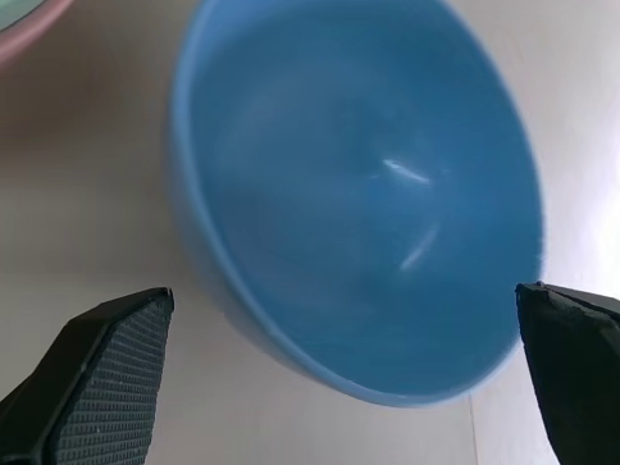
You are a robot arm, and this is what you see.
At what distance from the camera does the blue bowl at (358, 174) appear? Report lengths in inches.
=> 8.0 in
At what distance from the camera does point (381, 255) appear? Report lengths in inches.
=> 8.1 in
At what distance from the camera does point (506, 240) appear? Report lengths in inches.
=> 7.6 in
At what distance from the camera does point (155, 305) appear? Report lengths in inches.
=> 3.6 in
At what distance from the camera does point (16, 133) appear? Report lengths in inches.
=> 5.6 in
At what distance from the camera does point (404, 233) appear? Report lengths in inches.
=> 8.3 in
